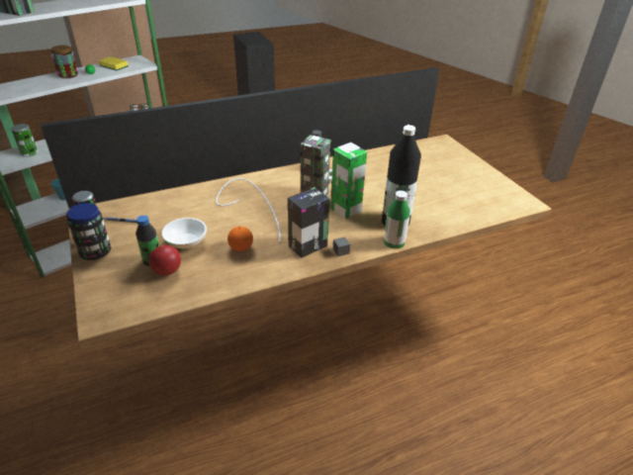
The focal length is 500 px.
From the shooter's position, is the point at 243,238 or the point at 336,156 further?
the point at 336,156

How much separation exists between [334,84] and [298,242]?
2.454 feet

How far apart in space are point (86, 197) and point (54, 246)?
4.249 feet

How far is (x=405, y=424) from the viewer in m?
1.757

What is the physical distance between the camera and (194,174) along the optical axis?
180.7 cm

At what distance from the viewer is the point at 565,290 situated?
2.317 metres

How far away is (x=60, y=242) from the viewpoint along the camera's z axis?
2487 millimetres

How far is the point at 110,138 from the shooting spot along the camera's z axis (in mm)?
1608

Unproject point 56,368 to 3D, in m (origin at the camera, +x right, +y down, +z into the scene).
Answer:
(-0.996, 0.503, 1.910)

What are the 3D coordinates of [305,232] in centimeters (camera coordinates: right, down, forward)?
(-3.1, -1.5, 133.7)

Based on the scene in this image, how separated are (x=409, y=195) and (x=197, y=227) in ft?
2.047

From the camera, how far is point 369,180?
1.721 metres

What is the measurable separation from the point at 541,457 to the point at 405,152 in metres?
1.140

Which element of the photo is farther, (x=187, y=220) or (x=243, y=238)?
(x=187, y=220)

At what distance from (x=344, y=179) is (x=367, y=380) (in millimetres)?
845

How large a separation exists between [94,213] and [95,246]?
9.6cm

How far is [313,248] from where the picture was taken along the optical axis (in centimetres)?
139.4

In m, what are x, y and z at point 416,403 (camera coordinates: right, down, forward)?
(0.368, 0.607, 1.824)

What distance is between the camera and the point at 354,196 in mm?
1509

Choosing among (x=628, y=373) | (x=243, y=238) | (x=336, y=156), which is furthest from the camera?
(x=628, y=373)

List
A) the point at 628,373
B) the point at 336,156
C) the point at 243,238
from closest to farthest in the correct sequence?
1. the point at 243,238
2. the point at 336,156
3. the point at 628,373

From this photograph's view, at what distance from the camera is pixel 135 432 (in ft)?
5.603
